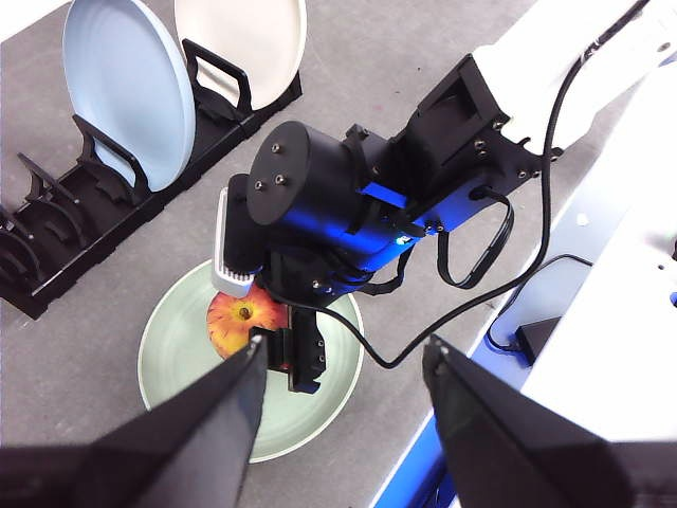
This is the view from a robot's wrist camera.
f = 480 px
From the wrist camera's view, toward which side should the plate at (177,355) be moved to get in line with the gripper? -> right
So, are my fingers currently left of the apple at (231,316)? Write 1 for yes and 0 for no. -> 0
Would the fingertips undershoot the plate at (177,355) if the gripper advanced 50 cm? Write 1 for yes and 0 for no. -> 0
Moving the gripper 30 cm ahead, are its fingertips left short of the apple at (231,316)? Write 1 for yes and 0 for no. -> 0
